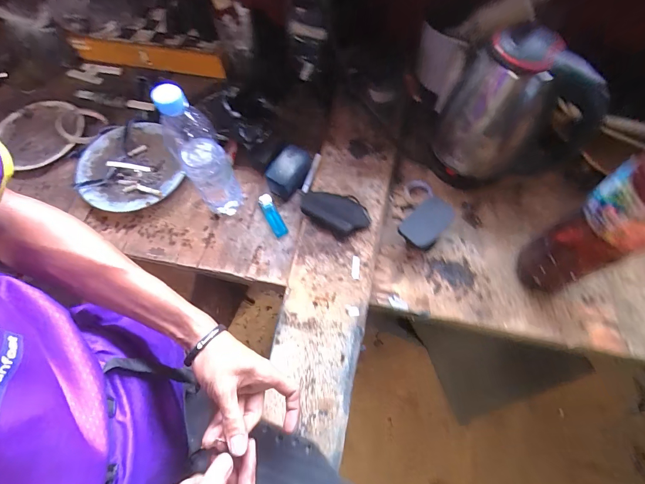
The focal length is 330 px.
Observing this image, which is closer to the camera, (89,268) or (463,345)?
(89,268)

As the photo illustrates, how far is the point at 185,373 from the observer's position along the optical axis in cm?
44.4

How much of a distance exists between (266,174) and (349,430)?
40.21 inches

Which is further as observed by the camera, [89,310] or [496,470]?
[496,470]

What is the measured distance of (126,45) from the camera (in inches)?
28.10

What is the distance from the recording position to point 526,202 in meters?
0.58

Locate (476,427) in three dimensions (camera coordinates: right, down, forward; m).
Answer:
(0.509, 0.612, 1.101)

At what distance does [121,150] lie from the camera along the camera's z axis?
0.62 meters

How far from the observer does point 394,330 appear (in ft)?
4.06

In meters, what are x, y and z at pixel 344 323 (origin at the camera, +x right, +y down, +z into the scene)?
(0.033, 0.118, 0.486)

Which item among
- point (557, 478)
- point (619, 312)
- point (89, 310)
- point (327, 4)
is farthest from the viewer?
point (557, 478)

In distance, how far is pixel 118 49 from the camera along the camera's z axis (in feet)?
2.38

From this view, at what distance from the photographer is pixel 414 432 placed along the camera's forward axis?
1.13 metres

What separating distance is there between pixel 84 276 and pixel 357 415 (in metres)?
1.10

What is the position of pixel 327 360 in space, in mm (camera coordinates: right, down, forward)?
(8, 167, 470)

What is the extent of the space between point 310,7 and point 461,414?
1203mm

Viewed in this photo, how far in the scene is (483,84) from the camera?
1.522 ft

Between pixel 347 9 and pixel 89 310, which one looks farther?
pixel 347 9

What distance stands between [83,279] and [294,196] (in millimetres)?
335

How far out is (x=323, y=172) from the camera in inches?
23.45

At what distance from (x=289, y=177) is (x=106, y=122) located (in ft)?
1.36

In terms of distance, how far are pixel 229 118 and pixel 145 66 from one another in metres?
0.32

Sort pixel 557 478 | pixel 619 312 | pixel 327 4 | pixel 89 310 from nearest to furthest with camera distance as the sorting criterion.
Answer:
1. pixel 89 310
2. pixel 619 312
3. pixel 327 4
4. pixel 557 478
